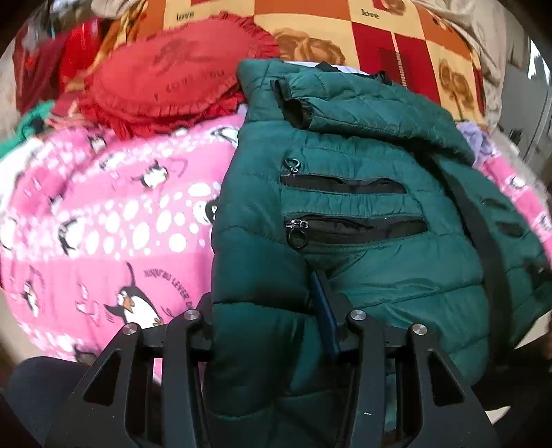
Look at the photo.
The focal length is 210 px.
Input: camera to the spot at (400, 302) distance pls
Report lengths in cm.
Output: approx. 10.4 cm
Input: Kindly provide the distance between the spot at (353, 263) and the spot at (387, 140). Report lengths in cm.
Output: approx. 16.9 cm
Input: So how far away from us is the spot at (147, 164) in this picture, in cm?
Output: approx. 21.8 cm
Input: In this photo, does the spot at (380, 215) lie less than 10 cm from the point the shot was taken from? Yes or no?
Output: no
